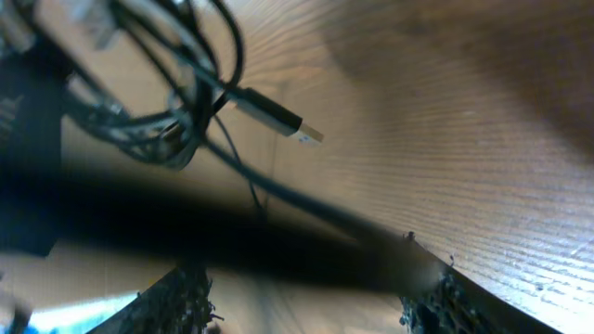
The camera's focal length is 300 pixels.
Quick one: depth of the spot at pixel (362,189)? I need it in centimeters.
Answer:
Around 22.4 cm.
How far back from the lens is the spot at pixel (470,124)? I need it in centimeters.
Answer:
Estimated at 15.6 cm.
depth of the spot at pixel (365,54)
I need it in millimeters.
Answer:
The camera is 221 mm from the spot at pixel (365,54).
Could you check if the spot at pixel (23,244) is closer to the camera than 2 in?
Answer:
No
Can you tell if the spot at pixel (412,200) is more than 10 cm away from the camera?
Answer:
Yes
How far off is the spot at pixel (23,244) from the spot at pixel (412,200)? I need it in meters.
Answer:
That's roughly 0.190 m.
